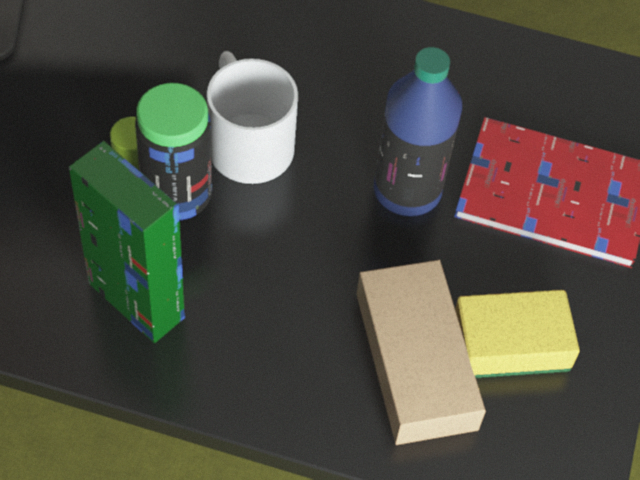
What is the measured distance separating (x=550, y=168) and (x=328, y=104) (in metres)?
0.24

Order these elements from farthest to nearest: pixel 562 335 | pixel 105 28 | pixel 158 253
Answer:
1. pixel 105 28
2. pixel 562 335
3. pixel 158 253

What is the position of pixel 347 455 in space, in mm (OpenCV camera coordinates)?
(24, 190, 1206)

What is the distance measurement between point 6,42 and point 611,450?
2.406ft

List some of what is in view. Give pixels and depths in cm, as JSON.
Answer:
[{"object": "mug", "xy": [251, 106], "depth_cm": 138.6}, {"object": "bottle", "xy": [418, 136], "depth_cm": 123.6}]

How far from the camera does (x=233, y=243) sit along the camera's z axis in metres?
1.32

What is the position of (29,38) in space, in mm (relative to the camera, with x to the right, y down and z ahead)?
(-306, -212, 1438)

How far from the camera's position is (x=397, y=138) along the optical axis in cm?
125.3

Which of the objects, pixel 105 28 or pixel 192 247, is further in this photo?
pixel 105 28

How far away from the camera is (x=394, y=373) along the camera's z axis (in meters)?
1.21

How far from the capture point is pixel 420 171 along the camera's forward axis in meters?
1.28

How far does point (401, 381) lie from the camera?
1.20 metres

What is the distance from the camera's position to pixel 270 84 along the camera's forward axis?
1350 millimetres

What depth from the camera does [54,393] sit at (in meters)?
1.23

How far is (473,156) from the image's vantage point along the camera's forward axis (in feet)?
4.51

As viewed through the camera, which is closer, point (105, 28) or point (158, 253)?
point (158, 253)

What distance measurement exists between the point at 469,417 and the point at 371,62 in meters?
0.43

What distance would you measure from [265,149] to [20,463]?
825 millimetres
